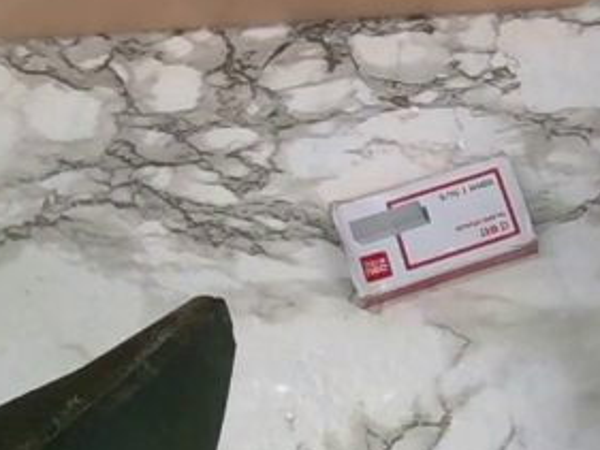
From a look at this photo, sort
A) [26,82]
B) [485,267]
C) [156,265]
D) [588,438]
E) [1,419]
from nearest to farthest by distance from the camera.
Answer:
[1,419] → [588,438] → [485,267] → [156,265] → [26,82]

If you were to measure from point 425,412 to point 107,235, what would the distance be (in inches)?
5.44

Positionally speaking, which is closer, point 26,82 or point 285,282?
point 285,282

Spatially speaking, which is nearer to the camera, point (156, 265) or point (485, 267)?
point (485, 267)

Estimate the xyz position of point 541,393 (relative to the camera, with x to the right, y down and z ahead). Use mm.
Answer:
(86, 60, 322)

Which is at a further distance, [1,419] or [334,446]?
[334,446]

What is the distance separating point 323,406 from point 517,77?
0.15m

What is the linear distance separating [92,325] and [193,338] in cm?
23.9

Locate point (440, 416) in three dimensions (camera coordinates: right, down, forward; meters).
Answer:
(0.051, 0.068, 0.327)

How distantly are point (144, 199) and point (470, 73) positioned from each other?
135mm

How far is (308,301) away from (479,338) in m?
0.06

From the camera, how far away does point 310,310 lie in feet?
1.14

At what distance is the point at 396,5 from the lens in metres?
0.36

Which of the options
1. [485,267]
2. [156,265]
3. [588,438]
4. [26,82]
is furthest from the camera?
[26,82]

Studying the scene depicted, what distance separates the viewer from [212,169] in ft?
1.21

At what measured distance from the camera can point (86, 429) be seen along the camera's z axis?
0.323 ft

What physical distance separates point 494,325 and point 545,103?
90 millimetres

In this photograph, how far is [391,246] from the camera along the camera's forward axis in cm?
33.1

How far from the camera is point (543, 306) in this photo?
0.33 m

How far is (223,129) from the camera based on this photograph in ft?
1.23

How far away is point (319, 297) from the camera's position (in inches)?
13.68

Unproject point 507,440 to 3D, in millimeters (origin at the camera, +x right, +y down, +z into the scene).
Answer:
(73, 76, 320)

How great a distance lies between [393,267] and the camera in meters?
0.33
